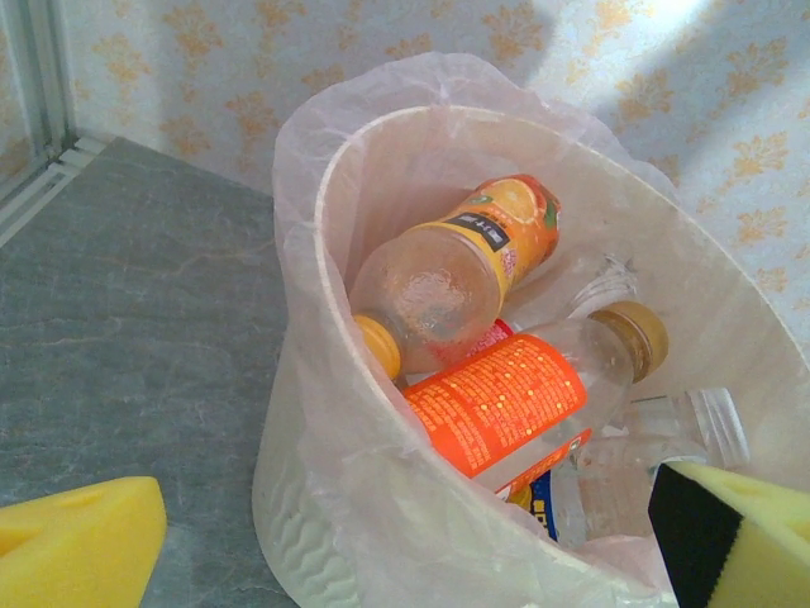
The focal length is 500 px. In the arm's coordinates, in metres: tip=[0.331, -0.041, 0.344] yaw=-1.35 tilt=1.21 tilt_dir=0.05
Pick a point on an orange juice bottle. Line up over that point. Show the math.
Orange juice bottle: pixel (428, 291)
Where the gripper would land: below the image
Gap right in the image ~ 0.035 m
Gap up in the image ~ 0.110 m
Image right, in the arm's axes = (cos(yaw), sin(yaw)) = (cos(-1.35), sin(-1.35)) = (0.219, -0.976)
Image up, in the arm's axes = (-sin(yaw), cos(yaw)) = (0.976, 0.219)
Move = gap right * image right + gap up * image up = 0.035 * (0.219, -0.976) + 0.110 * (0.976, 0.219) = (0.115, -0.010) m
New position = tip + move = (0.331, -0.041) + (0.115, -0.010) = (0.446, -0.051) m
Distance to move = sqrt(0.115**2 + (-0.010)**2) = 0.115 m
Lined up before moving (within 0.02 m)? 0.115 >= 0.02, so no
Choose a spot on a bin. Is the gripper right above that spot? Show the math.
Bin: pixel (367, 519)
Where the gripper would land: below the image
Gap right in the image ~ 0.017 m
Gap up in the image ~ 0.018 m
Image right, in the arm's axes = (cos(yaw), sin(yaw)) = (cos(-1.35), sin(-1.35)) = (0.219, -0.976)
Image up, in the arm's axes = (-sin(yaw), cos(yaw)) = (0.976, 0.219)
Move = gap right * image right + gap up * image up = 0.017 * (0.219, -0.976) + 0.018 * (0.976, 0.219) = (0.021, -0.013) m
New position = tip + move = (0.331, -0.041) + (0.021, -0.013) = (0.352, -0.054) m
Distance to move = sqrt(0.021**2 + (-0.013)**2) = 0.025 m
Lined up (within 0.02 m)? 0.025 >= 0.02, so no
